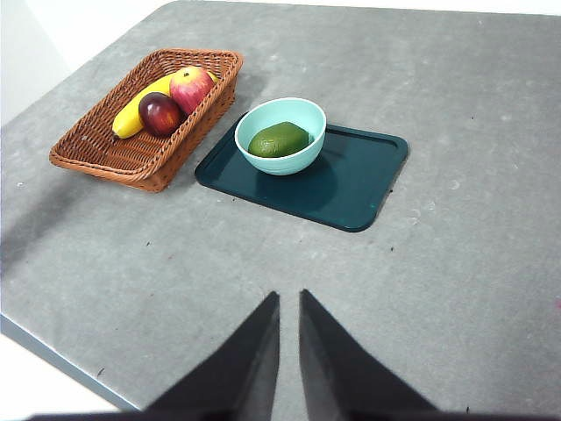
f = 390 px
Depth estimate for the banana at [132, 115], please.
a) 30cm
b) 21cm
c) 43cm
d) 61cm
d)
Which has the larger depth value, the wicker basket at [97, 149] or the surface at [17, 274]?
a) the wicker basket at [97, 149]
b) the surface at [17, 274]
a)
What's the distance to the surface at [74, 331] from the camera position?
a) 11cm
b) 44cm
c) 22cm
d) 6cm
b)
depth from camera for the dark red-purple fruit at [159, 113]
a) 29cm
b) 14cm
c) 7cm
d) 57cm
d)
